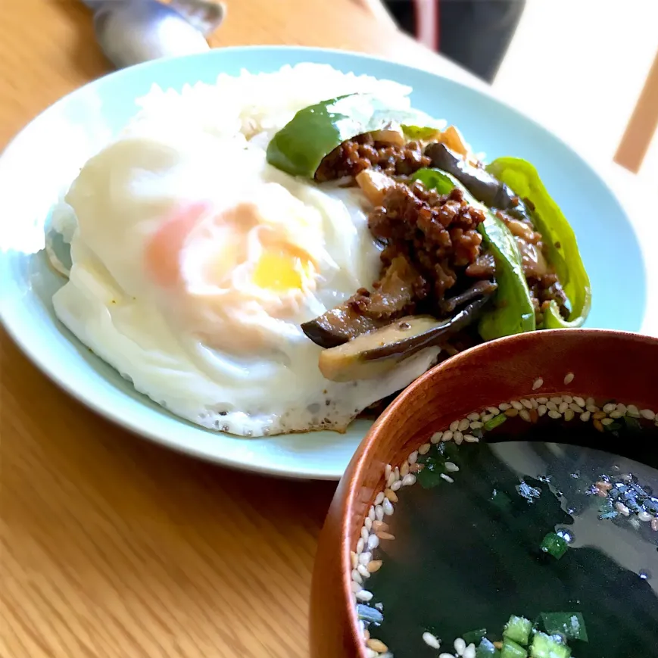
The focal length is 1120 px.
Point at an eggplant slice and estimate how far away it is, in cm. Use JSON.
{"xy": [392, 344], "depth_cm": 33.5}
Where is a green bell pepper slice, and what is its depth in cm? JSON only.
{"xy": [505, 266], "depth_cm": 35.6}
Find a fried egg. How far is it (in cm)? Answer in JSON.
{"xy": [219, 281], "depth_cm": 34.2}
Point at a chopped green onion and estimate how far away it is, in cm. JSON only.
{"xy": [564, 624], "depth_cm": 24.9}
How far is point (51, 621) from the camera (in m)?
0.281
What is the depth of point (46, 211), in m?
0.360
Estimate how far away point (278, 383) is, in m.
0.337
